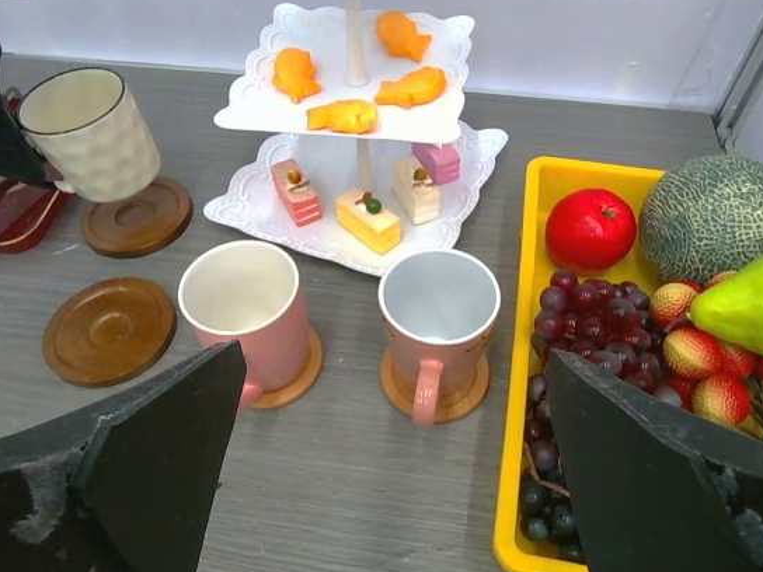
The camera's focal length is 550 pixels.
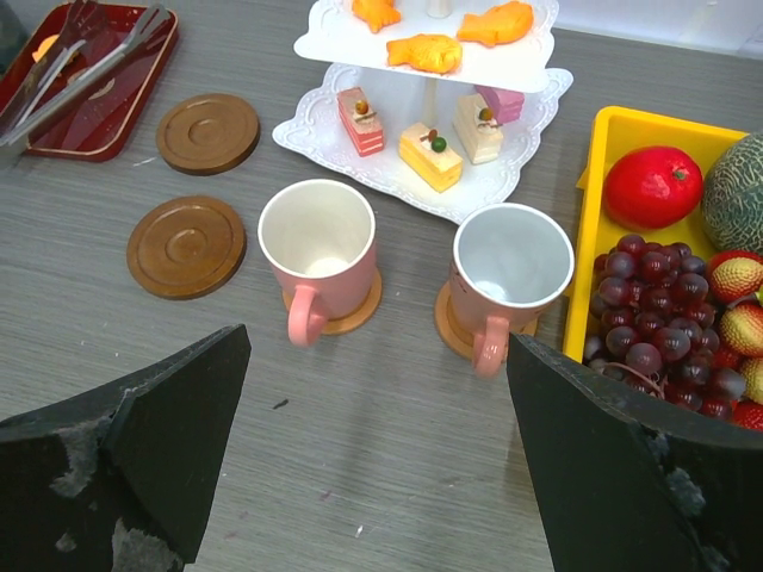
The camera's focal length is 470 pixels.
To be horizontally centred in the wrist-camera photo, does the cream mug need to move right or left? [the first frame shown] Right.
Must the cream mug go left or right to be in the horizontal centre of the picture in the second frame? Left.
